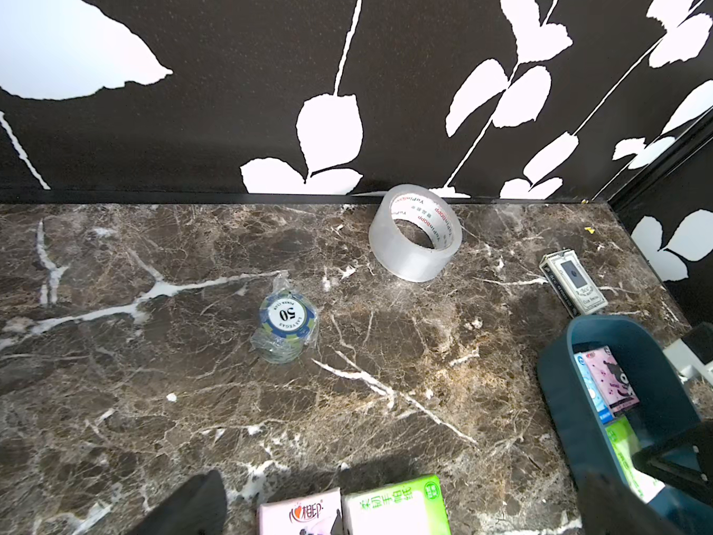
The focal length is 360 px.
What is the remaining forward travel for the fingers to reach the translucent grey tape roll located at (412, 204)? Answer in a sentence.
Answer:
Along where the gripper points, the separation between its tips and the translucent grey tape roll is 362 mm.
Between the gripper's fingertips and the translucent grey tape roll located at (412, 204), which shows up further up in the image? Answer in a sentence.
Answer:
In the image, the translucent grey tape roll located at (412, 204) appears further up.
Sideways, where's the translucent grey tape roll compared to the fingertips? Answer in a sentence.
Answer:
The arm's lateral step to align the jaws with the translucent grey tape roll is 4 mm right.
